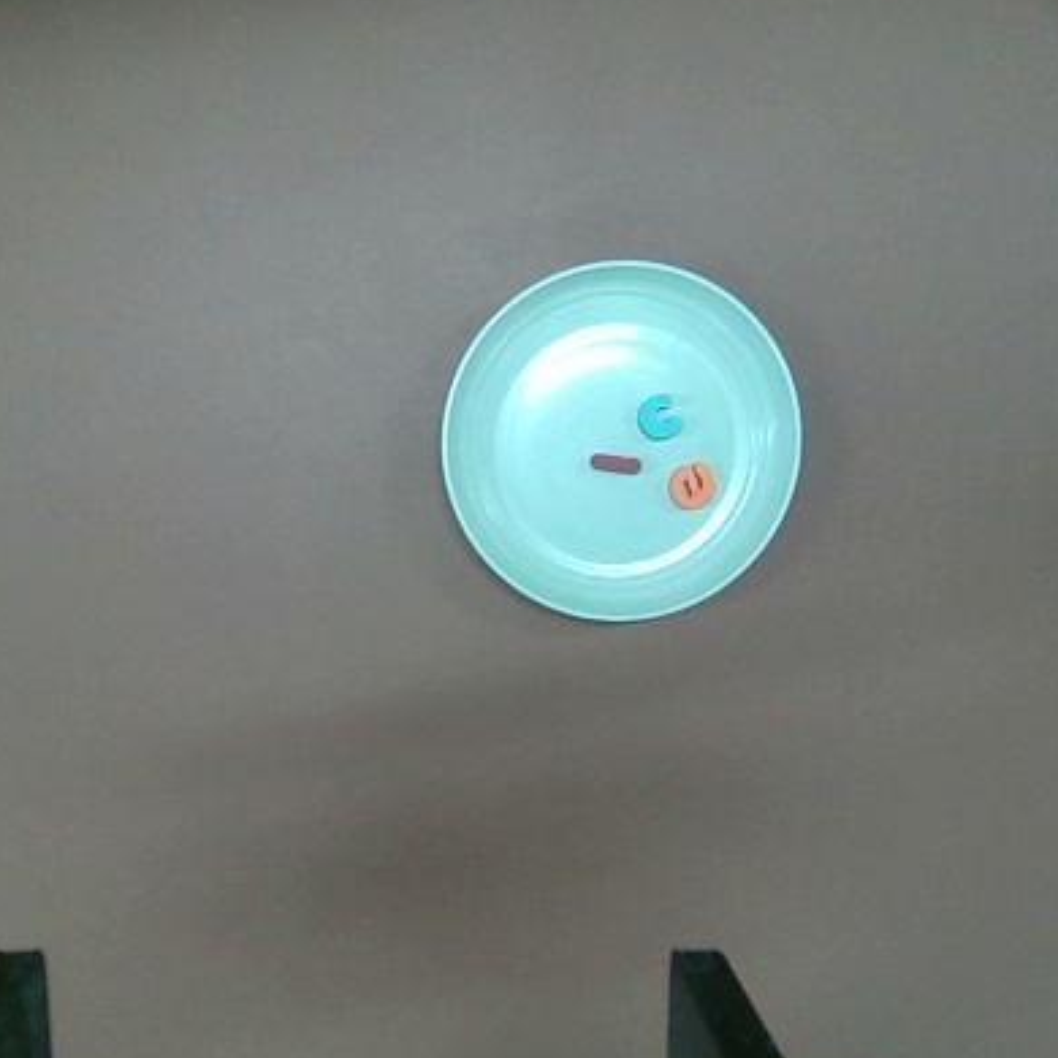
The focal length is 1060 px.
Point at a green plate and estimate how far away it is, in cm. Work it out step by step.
Pixel: (622, 362)
Endpoints: (621, 261), (621, 619)
Apparent span = 619 - 261 = 358 px
Real span ≈ 19.7 cm
Distance = focal length · real span / apparent span = 1060 · 19.7 / 358 = 58.3 cm
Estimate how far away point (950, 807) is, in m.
0.621
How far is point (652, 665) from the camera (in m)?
0.615
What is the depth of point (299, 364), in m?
0.600
